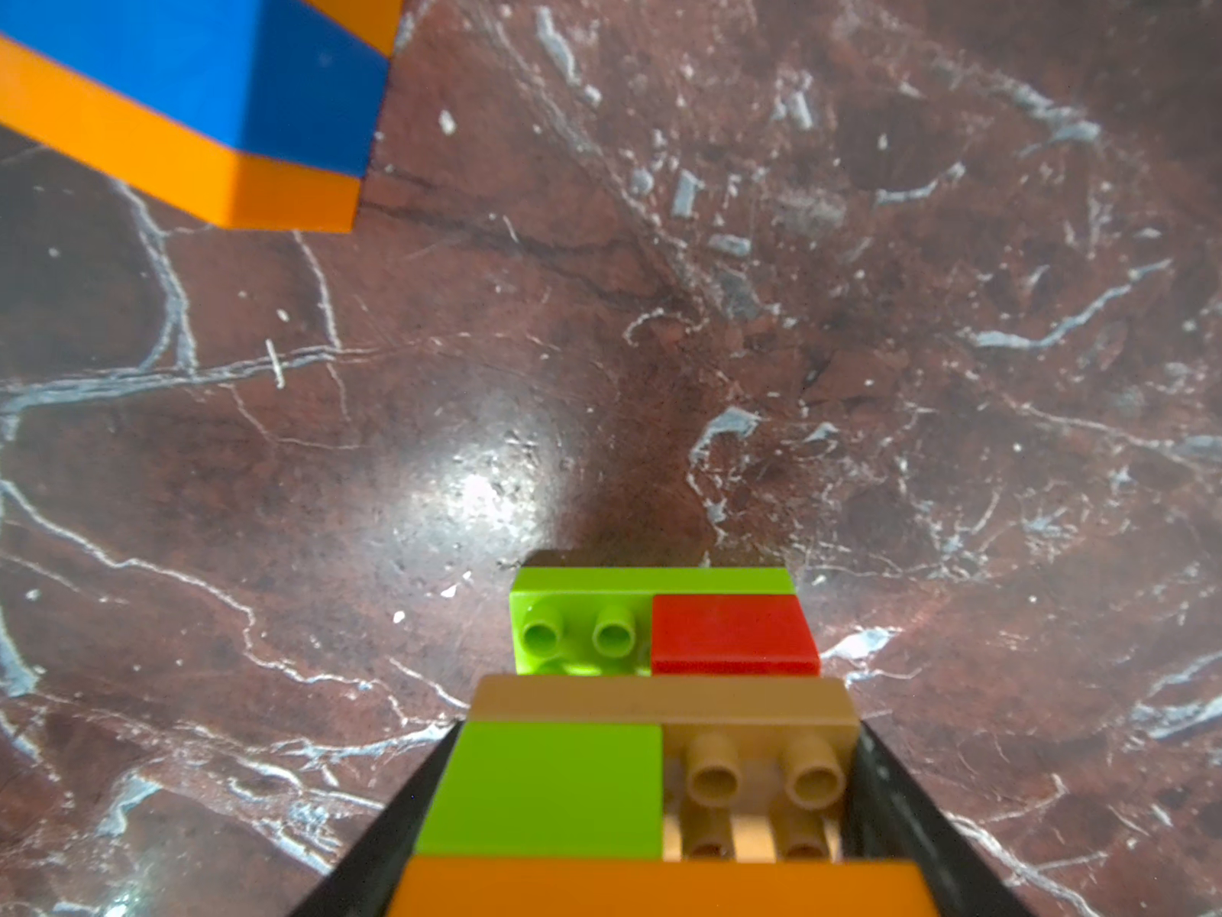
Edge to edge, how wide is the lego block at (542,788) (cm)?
Looks like 1.8 cm.
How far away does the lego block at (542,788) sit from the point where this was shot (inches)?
About 2.8 in.
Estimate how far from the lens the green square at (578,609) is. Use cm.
11.2 cm from the camera.
